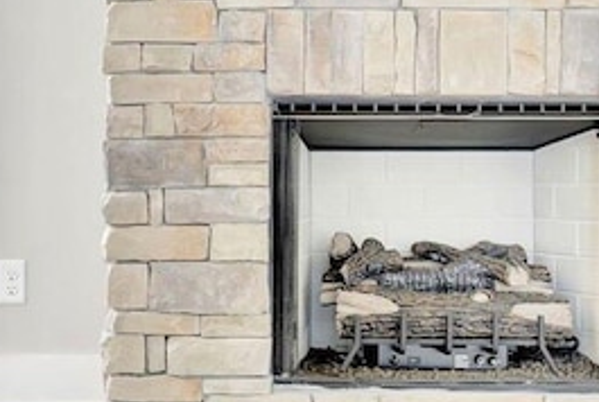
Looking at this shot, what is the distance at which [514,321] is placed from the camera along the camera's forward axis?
114 inches

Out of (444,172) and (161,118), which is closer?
(161,118)

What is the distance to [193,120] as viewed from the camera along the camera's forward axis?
8.69 feet

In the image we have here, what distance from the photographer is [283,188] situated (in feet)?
8.99

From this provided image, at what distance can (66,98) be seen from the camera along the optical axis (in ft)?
9.80

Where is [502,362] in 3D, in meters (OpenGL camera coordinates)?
(0.49, -0.39, -2.90)

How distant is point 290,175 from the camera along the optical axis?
2.75 metres

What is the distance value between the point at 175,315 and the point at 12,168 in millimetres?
666

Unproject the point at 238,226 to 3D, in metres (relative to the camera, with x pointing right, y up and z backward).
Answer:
(-0.14, -0.06, -2.65)

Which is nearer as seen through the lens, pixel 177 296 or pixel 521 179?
pixel 177 296

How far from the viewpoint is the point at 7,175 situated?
2.97 metres

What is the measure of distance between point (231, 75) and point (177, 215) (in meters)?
0.34

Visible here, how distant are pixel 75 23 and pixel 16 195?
18.7 inches

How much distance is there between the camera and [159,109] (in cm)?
264

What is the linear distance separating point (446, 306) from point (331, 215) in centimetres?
40

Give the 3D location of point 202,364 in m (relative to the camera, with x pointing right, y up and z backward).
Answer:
(-0.22, -0.37, -2.65)

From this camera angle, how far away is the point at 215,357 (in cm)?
265

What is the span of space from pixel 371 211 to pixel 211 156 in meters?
0.59

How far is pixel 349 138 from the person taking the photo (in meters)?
2.97

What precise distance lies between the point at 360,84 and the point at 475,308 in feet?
2.07
